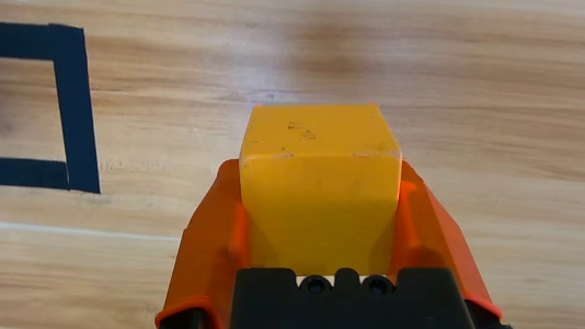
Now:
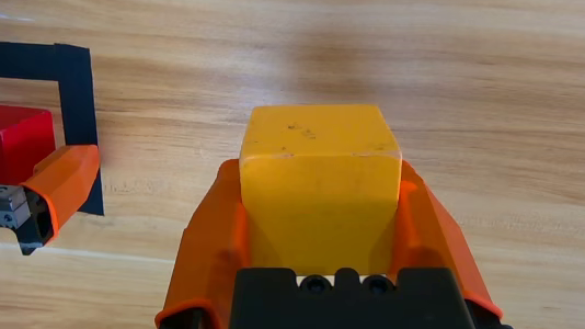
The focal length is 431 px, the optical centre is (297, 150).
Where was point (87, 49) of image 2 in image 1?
[81, 29]
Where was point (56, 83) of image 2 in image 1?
[51, 63]
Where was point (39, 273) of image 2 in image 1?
[38, 252]
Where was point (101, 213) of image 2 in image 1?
[97, 191]
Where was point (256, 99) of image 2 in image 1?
[249, 77]
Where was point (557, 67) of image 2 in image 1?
[541, 44]
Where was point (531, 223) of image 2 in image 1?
[517, 197]
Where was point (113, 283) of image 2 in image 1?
[110, 260]
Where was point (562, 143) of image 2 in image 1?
[546, 119]
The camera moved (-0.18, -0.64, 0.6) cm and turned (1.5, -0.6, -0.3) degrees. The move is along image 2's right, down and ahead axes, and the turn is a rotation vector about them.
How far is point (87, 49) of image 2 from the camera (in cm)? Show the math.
In image 1: (81, 29)
Lens distortion: small
With the camera's turn undone = (81, 29) rotated by (-1.5, 0.6, 0.3) degrees = (89, 41)
Disparity in y = 41 − 49 = -8 px, too small to triangulate
Estimated depth ≈ 23.1 cm
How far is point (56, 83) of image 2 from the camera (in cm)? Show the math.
In image 1: (51, 63)
Lens distortion: small
With the camera's turn undone = (51, 63) rotated by (-1.5, 0.6, 0.3) degrees = (59, 74)
Disparity in y = 74 − 83 = -9 px, too small to triangulate
Estimated depth ≈ 23.9 cm
